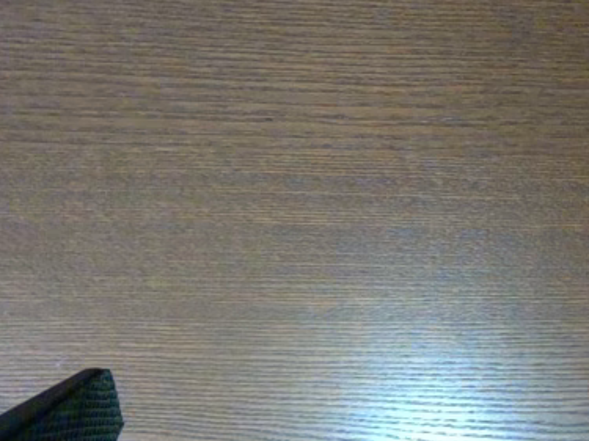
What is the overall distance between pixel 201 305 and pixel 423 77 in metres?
0.15

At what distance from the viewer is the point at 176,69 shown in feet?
0.79

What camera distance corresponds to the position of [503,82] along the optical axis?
23.2 centimetres

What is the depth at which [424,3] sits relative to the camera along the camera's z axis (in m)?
0.23

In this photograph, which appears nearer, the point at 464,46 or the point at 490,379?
the point at 464,46

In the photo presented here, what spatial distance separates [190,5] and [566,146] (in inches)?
7.49

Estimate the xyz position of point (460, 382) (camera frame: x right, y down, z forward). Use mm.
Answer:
(87, 84, 258)

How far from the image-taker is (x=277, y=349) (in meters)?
0.26

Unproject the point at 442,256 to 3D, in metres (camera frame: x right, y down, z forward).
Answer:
(0.074, 0.018, 0.248)

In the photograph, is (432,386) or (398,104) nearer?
(398,104)

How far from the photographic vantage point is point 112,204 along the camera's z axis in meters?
0.25

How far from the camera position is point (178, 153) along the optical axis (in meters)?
0.25

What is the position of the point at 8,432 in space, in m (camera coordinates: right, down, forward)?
(-0.038, 0.028, 0.074)

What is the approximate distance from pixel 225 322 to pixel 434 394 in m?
0.11

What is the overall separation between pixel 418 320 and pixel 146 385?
14.0 cm

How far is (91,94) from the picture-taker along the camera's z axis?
245 millimetres

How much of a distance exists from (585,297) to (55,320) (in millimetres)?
265

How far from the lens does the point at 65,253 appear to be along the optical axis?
25.9 cm

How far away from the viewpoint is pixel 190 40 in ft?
0.78

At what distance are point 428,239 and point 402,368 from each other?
0.07m
